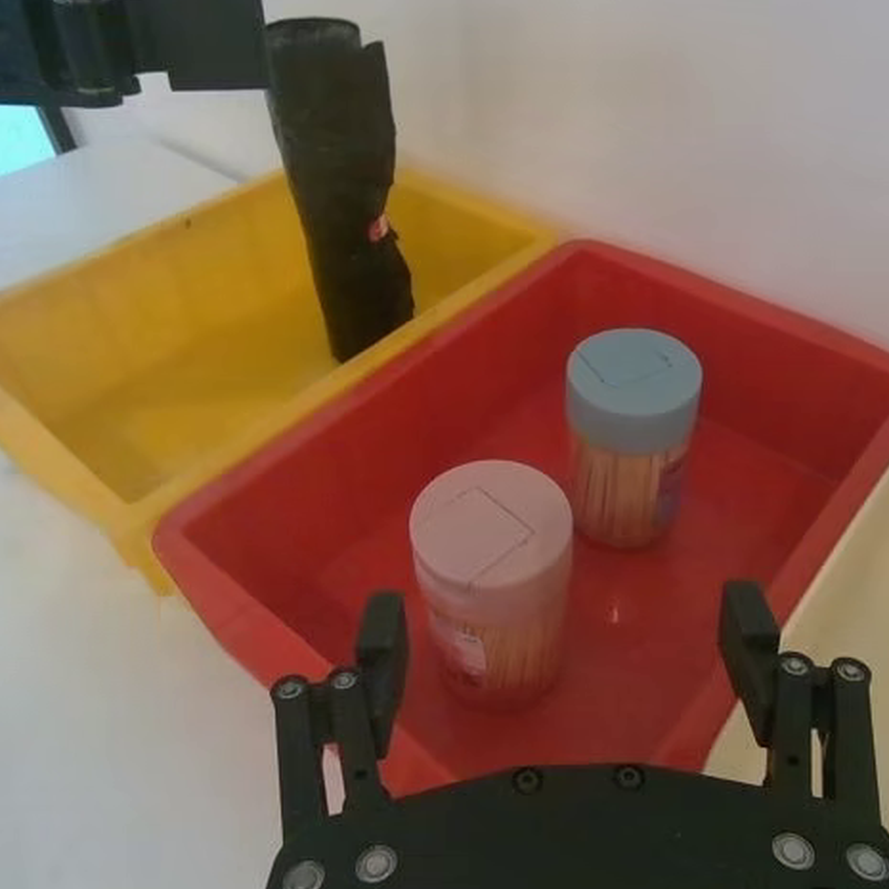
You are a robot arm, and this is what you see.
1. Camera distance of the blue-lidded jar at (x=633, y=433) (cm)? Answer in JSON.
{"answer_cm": 26.6}
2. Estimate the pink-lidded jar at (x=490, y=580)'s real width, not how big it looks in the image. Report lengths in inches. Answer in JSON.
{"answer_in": 1.8}
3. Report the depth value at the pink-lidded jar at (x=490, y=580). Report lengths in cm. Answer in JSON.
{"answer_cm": 21.2}
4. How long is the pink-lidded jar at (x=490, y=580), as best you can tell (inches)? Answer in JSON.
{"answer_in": 3.2}
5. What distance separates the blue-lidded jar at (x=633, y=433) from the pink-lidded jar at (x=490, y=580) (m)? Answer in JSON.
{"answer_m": 0.083}
